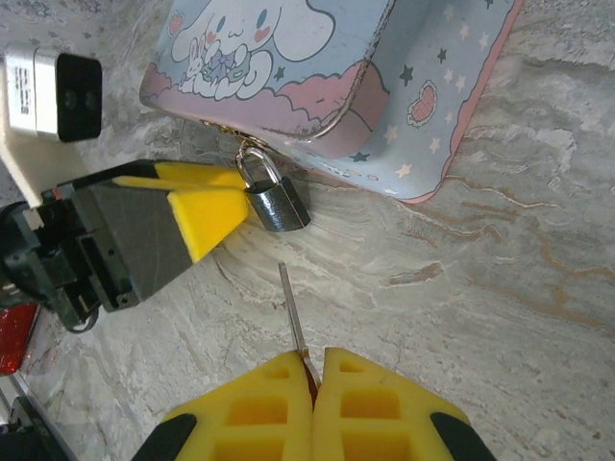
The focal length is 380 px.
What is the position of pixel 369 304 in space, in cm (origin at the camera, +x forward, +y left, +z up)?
(17.3, -2.8, -3.4)

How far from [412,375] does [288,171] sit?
0.14 m

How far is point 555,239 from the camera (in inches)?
5.13

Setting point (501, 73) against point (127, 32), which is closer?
point (501, 73)

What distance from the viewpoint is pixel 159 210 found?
16.8cm

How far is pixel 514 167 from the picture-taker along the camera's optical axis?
5.72 inches

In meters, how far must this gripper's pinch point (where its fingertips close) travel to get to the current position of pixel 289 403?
0.03

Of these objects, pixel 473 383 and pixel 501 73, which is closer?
pixel 473 383

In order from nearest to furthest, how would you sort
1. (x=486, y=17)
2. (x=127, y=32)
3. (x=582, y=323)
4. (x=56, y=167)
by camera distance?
1. (x=582, y=323)
2. (x=486, y=17)
3. (x=56, y=167)
4. (x=127, y=32)

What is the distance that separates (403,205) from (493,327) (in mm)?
65

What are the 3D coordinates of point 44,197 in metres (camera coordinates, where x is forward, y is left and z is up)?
(0.185, 0.132, 0.017)

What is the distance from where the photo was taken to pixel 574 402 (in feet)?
0.38

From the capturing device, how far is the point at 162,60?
0.701 ft

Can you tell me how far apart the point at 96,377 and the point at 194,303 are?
0.511 ft

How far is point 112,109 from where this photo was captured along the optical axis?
49.6 centimetres

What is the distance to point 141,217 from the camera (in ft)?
0.55

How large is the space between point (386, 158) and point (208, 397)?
0.10m

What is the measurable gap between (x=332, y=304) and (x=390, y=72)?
0.11 metres

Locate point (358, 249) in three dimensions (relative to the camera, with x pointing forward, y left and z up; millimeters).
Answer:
(184, -25, -9)

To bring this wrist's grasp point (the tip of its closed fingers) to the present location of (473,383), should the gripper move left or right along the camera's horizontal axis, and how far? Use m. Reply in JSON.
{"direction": "right", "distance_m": 0.059}

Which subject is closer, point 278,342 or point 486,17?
point 486,17

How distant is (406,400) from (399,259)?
0.345ft

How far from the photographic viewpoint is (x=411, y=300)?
160mm

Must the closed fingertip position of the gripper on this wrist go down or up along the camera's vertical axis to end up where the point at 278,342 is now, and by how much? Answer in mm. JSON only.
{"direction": "down", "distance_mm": 25}

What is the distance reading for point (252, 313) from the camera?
0.22 metres

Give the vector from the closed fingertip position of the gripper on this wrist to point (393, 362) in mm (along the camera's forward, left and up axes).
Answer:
(65, -35, -20)

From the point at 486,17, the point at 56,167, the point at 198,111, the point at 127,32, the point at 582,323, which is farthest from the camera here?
the point at 127,32
